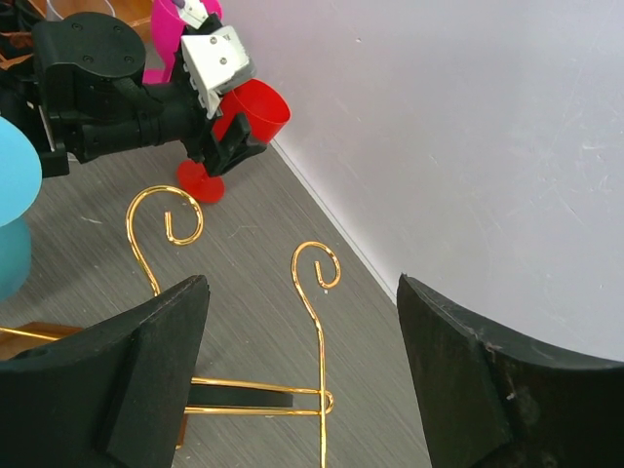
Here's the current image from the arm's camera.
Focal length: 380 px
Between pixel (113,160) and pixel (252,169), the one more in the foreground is pixel (113,160).
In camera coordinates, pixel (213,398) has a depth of two hundred nine millimetres.
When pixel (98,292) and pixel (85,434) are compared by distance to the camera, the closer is pixel (85,434).
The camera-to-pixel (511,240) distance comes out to five hundred forty millimetres.
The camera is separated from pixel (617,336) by five hundred eighteen millimetres.
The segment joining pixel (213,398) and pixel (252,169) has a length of four hundred eighty-three millimetres.
